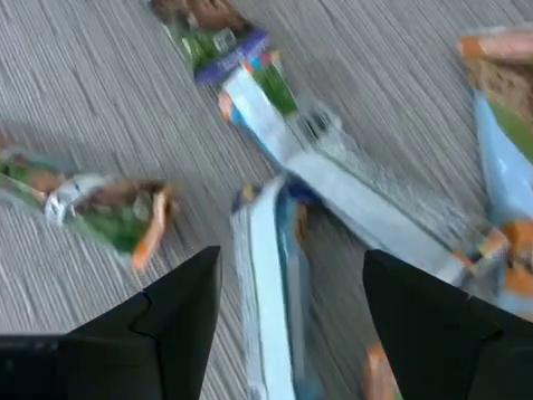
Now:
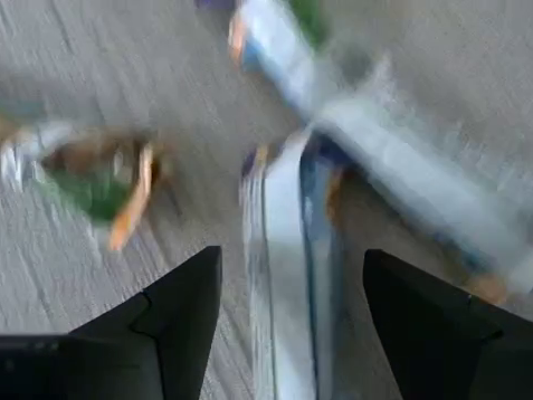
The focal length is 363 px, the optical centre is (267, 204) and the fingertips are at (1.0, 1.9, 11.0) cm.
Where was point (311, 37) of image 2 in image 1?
[280, 108]
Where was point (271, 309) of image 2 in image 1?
[258, 313]
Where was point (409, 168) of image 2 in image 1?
[354, 203]
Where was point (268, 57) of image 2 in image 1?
[249, 123]
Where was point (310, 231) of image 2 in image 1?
[284, 252]
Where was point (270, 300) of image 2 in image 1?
[257, 304]
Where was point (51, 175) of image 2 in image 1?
[87, 214]
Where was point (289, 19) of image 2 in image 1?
[264, 97]
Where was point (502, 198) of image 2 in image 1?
[424, 221]
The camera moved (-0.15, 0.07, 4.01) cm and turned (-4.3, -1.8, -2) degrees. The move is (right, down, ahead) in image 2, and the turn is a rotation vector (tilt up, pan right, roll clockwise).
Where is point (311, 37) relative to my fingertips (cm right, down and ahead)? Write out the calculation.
Match in image 1: (280, 108)
Lens distortion: small
Corrected for the turn = (280, 108) rotated by (4.3, 1.8, 2) degrees = (296, 79)
Parallax in y = 79 − 37 = 42 px
Pixels from centre = 79 − 204 = -125 px
Depth = (focal length × move down − pixels from centre × move ahead) ÷ parallax = (363 × 0.07 − (-125) × 4.01) ÷ 42 = (25.41 − (-501.25)) ÷ 42 = 526.66 ÷ 42 = 12.5 cm
Right of the camera = (x − centre x) × depth ÷ focal length = (311 − 267) × 12.5 ÷ 363 = 1.5 cm
Down from the camera = (y − centre y) × depth ÷ focal length = (37 − 204) × 12.5 ÷ 363 = -5.8 cm
From the fingertips = (right, down, depth) − fingertips = (1.5, -5.8, 12.5) − (1.0, 1.9, 11.0) = (0.5, -7.7, 1.5) cm
Between the fingers? no
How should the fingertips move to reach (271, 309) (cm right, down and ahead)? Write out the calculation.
Match in image 1: (258, 313)
Lens distortion: small
Corrected for the turn = (258, 313) rotated by (4.3, 1.8, 2) degrees = (266, 284)
Parallax in y = 284 − 309 = -25 px
Pixels from centre = 284 − 204 = 80 px
Depth = (focal length × move down − pixels from centre × move ahead) ÷ parallax = (363 × 0.07 − 80 × 4.01) ÷ (-25) = (25.41 − 320.8) ÷ (-25) = -295.39 ÷ (-25) = 11.8 cm
Right of the camera = (x − centre x) × depth ÷ focal length = (271 − 267) × 11.8 ÷ 363 = 0.1 cm
Down from the camera = (y − centre y) × depth ÷ focal length = (309 − 204) × 11.8 ÷ 363 = 3.4 cm
From the fingertips = (right, down, depth) − fingertips = (0.1, 3.4, 11.8) − (1.0, 1.9, 11.0) = (-0.9, 1.5, 0.8) cm
Between the fingers? maybe
